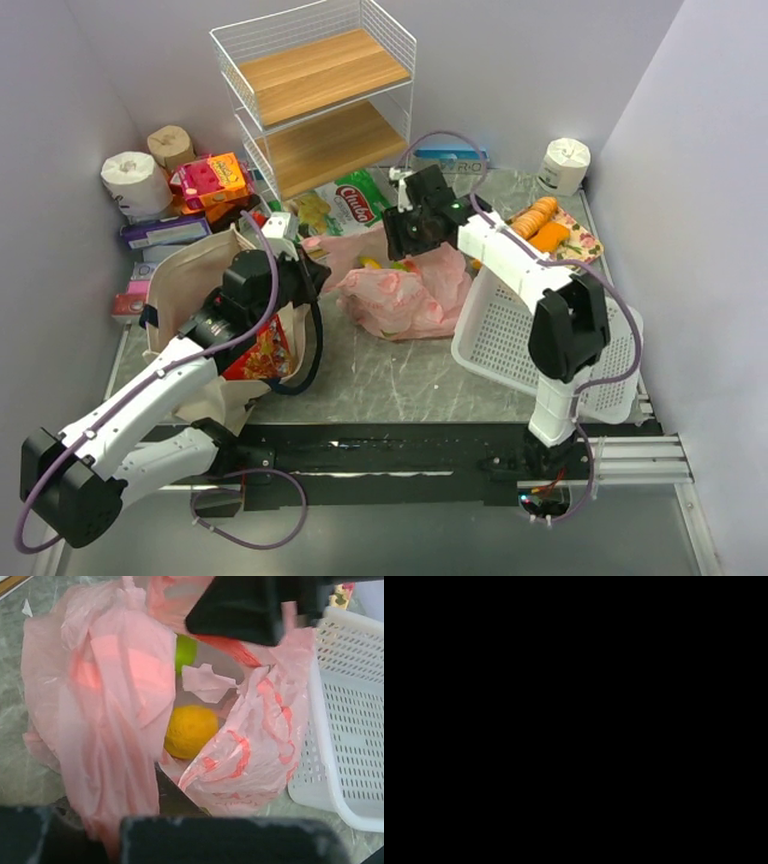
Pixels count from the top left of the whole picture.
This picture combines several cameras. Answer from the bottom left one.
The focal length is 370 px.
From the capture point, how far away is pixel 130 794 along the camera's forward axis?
88 mm

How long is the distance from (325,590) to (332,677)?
14.52 inches

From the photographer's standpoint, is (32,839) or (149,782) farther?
(149,782)

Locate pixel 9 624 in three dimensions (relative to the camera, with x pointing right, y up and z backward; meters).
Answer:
(-0.194, 0.102, -0.364)

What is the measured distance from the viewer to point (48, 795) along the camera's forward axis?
33.7 cm

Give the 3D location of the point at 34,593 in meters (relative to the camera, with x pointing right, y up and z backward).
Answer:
(-0.177, 0.143, -0.388)

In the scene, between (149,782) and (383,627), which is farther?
(383,627)

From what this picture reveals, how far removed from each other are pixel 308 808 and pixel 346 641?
0.228 meters

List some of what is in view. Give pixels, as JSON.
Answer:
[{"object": "pink bag", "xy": [105, 691]}, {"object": "green apple", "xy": [184, 651]}]

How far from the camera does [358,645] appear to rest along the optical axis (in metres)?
0.526

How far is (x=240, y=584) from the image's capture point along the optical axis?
228mm

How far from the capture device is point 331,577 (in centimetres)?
22.0

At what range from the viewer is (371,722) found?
1.961 feet

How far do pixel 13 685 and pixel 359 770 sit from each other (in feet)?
1.556

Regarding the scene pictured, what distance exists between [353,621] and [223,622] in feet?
0.999

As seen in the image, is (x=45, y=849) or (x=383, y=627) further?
(x=383, y=627)

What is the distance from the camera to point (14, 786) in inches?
12.75

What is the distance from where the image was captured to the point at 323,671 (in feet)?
1.855
